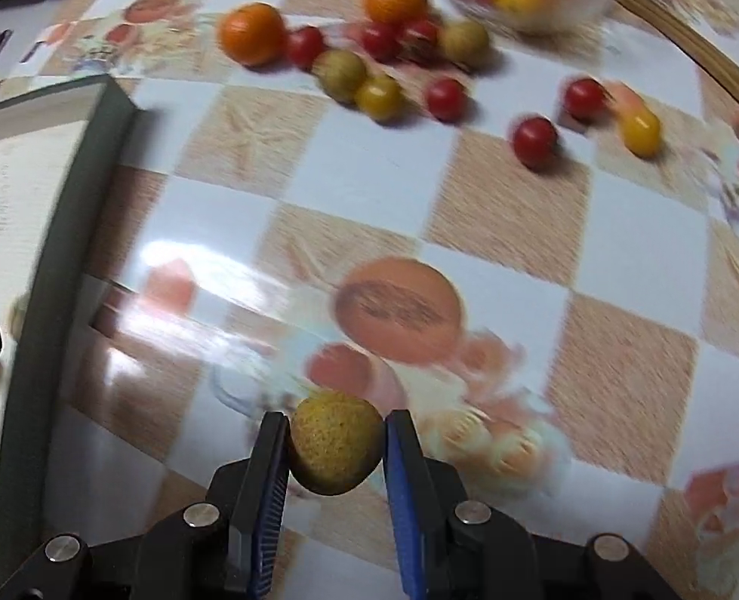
Q: For this image, determine the depth of the spot at (238,545).
(A) 13.0 cm
(B) 49.9 cm
(C) 6.7 cm
(D) 25.5 cm
A: C
Q: How far is the speckled yellow-green fruit @ (334,450) from me, looking through this camera?
(A) 17.4 cm
(B) 10.4 cm
A: B
Q: Please report the distance between the lens and the spot at (364,186).
(A) 84.4 cm
(B) 41.2 cm
(C) 172.6 cm
(D) 20.1 cm
A: D
